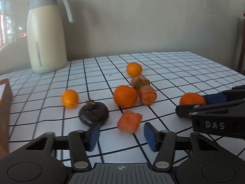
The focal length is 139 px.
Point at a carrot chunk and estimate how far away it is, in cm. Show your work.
Position in the image: (129, 124)
Endpoints: (126, 132), (132, 111)
Size in the image = sqrt((132 - 126)**2 + (132 - 111)**2) = 22 px
Actual size ~ 2.7 cm
Depth = focal length * actual size / size in the image = 139 * 2.7 / 22 = 17.1 cm
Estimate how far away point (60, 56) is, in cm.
41.3
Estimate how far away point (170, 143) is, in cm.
8.1
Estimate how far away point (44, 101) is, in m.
0.251
